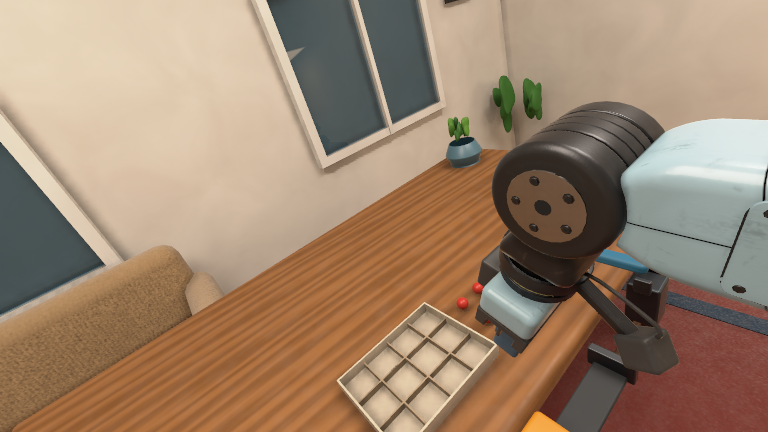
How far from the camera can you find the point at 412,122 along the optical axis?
2.218 metres

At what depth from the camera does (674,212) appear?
0.149 meters

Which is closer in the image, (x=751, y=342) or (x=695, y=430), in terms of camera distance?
(x=695, y=430)

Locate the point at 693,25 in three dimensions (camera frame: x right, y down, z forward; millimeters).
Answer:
(1798, -1107, 1875)

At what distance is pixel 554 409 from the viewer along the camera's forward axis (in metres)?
1.208

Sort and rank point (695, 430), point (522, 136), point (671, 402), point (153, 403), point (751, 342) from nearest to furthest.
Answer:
point (153, 403), point (695, 430), point (671, 402), point (751, 342), point (522, 136)

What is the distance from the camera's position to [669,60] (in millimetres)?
2025

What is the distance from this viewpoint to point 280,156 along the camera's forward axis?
1773 mm

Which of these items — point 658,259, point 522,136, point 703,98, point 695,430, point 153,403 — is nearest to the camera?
point 658,259

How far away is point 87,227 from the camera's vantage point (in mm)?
1298

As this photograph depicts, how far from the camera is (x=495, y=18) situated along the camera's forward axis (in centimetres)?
260.6

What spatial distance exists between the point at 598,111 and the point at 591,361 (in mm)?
529

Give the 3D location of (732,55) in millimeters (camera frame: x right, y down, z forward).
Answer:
(1965, -905, 1820)

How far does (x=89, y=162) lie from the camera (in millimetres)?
1307

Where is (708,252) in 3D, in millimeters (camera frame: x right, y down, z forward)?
(147, 17, 146)

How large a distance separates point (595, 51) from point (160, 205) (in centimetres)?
287.9

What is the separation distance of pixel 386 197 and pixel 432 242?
1.523 ft

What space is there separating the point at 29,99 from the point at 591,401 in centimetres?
188.8

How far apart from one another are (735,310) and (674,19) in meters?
1.690

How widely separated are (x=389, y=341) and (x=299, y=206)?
132.9 cm

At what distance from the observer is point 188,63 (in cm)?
144.0

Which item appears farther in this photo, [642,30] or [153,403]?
[642,30]
